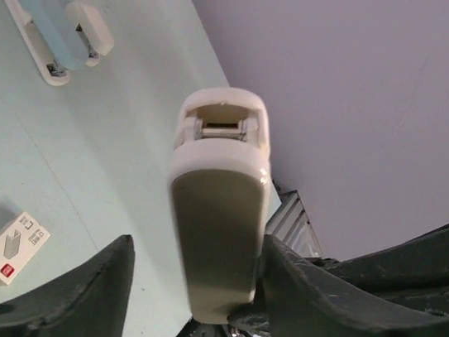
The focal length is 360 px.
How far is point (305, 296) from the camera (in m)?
0.086
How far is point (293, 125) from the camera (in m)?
0.726
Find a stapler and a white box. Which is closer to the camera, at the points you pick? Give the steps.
Stapler: pixel (221, 166), depth ≈ 9.0 cm
White box: pixel (16, 243), depth ≈ 28.2 cm
Comparison: 9.0 < 28.2
Closer to the camera: stapler
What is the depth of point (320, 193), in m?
0.759
